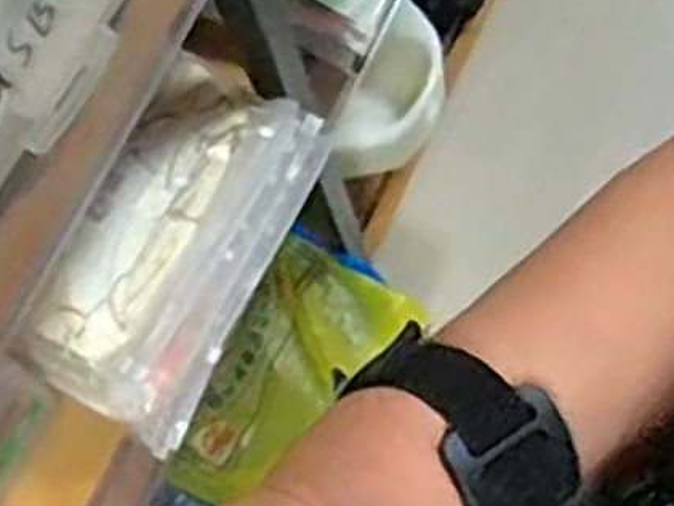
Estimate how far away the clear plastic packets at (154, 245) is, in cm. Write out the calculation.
Edge pixels: (250, 95), (87, 408)
Physical size ≈ 26.4 cm
Size in pixels = √((250 - 87)² + (408 - 95)²) = 353 px
Focal length ≈ 1220 px
Depth = focal length · physical size / size in pixels = 1220 · 26.4 / 353 = 91.2 cm
